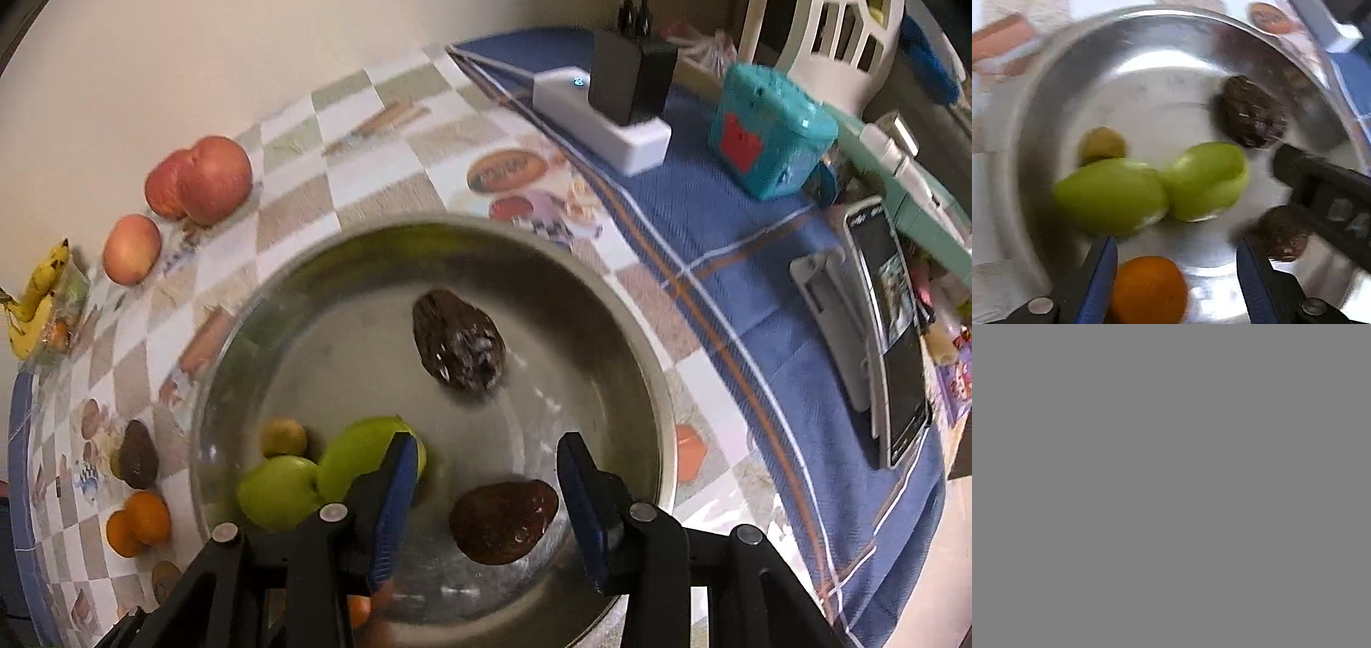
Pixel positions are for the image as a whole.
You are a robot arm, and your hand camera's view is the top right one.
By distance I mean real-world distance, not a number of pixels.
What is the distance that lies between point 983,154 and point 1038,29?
93 millimetres

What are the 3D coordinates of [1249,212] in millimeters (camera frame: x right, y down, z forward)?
(49, 32, 208)

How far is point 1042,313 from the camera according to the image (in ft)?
0.240

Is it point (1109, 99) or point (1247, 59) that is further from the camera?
point (1247, 59)

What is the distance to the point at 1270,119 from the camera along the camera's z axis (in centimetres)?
20.2

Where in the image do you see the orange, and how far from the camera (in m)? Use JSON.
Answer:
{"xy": [1149, 295], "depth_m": 0.141}

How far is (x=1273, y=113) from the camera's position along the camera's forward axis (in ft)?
0.669

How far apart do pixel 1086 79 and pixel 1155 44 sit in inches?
2.19

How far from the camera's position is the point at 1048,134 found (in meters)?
0.172

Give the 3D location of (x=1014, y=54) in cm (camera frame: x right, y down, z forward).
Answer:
(-10.1, -6.9, 19.1)

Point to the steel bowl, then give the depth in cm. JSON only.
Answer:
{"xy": [1037, 119], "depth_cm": 16.3}

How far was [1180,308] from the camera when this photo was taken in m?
0.144

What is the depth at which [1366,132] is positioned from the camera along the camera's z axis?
27.1 centimetres

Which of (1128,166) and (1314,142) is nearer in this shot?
(1128,166)

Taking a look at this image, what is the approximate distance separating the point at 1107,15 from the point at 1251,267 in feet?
0.544

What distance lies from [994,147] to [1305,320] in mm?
171

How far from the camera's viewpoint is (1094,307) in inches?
3.40

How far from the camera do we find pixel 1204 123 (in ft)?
0.728

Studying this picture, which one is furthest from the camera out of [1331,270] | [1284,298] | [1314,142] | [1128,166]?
[1314,142]
